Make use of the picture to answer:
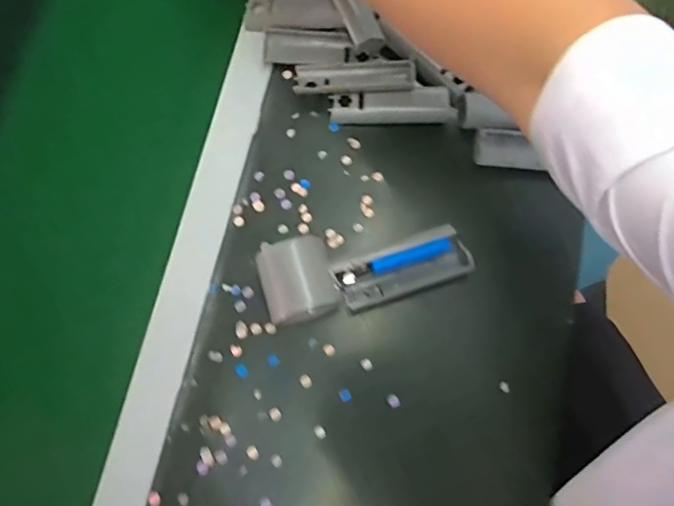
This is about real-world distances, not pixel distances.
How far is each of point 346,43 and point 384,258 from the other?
209mm

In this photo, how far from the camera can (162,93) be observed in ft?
1.709

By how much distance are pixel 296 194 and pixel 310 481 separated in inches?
9.17

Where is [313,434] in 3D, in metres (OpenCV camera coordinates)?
(-0.019, 0.143, 0.402)

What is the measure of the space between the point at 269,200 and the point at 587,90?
0.863 ft

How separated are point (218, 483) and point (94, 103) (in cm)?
37.5

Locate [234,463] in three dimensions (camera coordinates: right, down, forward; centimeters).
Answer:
(-7.9, 16.2, 39.2)

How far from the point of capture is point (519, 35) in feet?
0.966

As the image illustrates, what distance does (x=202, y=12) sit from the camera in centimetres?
51.1

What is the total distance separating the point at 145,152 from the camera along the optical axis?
1.718 ft

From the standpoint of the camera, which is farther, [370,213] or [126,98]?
[126,98]

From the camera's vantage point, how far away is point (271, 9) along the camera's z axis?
477 mm

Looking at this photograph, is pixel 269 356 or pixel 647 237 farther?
pixel 269 356

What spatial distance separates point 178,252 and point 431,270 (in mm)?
211

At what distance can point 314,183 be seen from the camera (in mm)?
446

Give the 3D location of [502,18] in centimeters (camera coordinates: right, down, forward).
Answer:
(9.6, -13.6, 29.6)

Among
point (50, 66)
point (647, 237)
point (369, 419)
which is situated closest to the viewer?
point (647, 237)

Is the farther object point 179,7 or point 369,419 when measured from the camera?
point 179,7

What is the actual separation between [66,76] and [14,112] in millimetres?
58

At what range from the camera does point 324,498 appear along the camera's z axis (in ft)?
1.284

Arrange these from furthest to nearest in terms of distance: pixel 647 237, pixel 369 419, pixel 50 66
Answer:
pixel 50 66 > pixel 369 419 > pixel 647 237

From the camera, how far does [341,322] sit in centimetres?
42.6

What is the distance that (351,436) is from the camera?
0.415m
